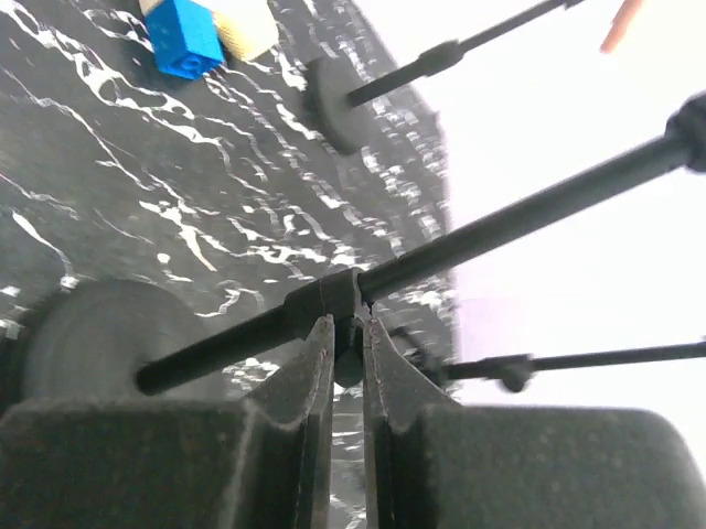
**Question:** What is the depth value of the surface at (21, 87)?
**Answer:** around 21.9cm

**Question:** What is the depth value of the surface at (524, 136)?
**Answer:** around 74.6cm

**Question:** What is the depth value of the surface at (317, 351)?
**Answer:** around 10.8cm

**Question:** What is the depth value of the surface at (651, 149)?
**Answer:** around 13.5cm

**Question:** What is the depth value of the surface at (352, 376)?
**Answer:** around 15.7cm

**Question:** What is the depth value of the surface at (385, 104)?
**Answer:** around 62.8cm

